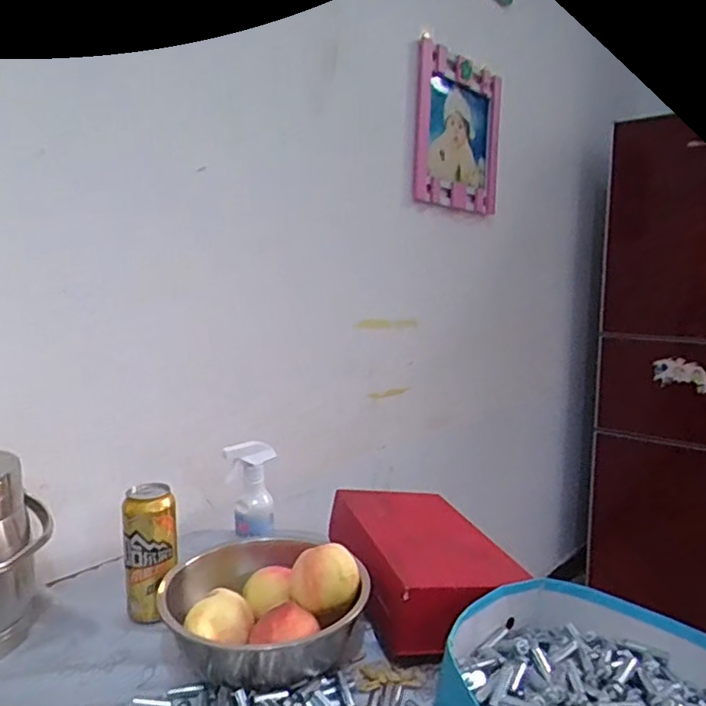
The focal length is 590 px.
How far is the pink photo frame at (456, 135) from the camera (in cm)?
147.7
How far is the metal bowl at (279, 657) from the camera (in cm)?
69.6
